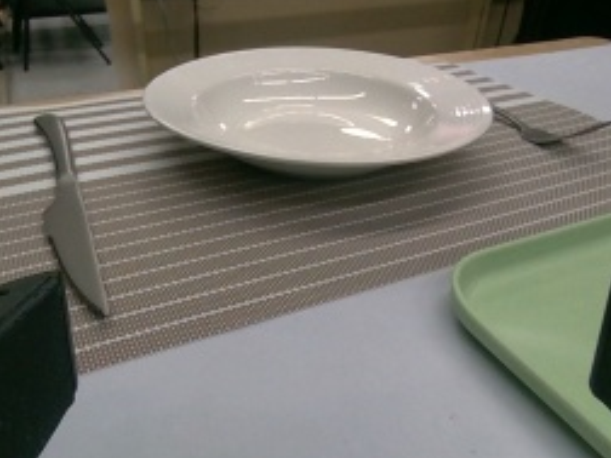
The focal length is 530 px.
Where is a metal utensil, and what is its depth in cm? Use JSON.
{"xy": [66, 229], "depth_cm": 25.9}
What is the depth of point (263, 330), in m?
0.21
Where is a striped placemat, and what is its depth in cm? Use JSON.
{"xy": [236, 243], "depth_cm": 25.4}
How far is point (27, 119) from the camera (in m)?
0.38
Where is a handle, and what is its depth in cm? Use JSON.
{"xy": [49, 122], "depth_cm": 35.4}
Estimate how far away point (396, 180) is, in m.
0.31
